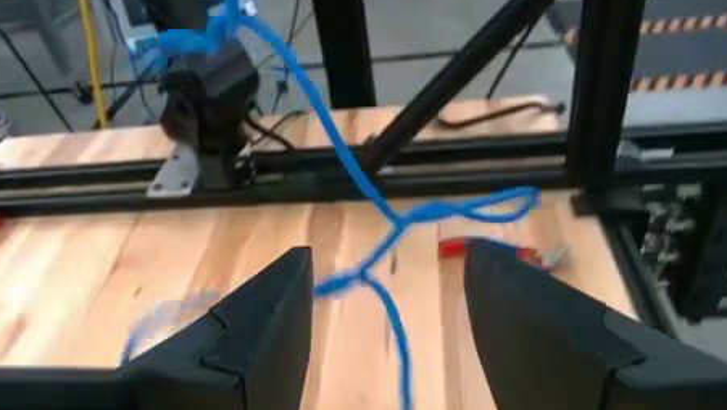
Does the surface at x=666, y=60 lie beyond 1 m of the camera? Yes.
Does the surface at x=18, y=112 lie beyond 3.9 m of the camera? No.
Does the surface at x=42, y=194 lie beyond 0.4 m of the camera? Yes.
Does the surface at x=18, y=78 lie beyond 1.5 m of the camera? Yes.
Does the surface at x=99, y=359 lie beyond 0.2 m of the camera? Yes.
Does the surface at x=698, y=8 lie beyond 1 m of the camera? Yes.
